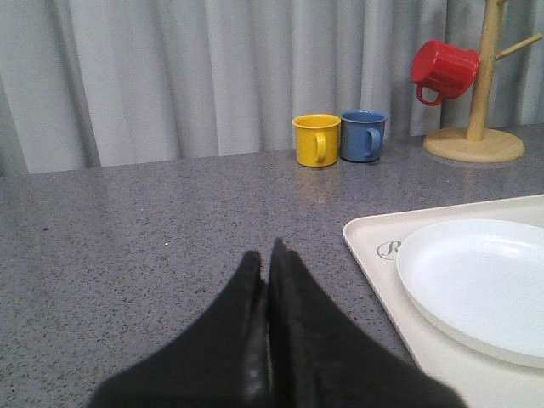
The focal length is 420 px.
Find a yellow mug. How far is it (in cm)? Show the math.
Position in the image: (318, 129)
Edge pixels: (297, 140), (338, 140)
Size in pixels = 338 - 297 = 41 px
Real size ~ 6.5 cm
Distance = focal length * real size / size in pixels = 420 * 6.5 / 41 = 66.6 cm
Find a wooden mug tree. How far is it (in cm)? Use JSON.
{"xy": [474, 144], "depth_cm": 68.4}
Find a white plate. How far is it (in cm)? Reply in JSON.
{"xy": [471, 274], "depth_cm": 38.7}
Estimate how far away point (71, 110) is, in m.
0.673
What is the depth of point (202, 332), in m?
0.075
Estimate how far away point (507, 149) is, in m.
0.656
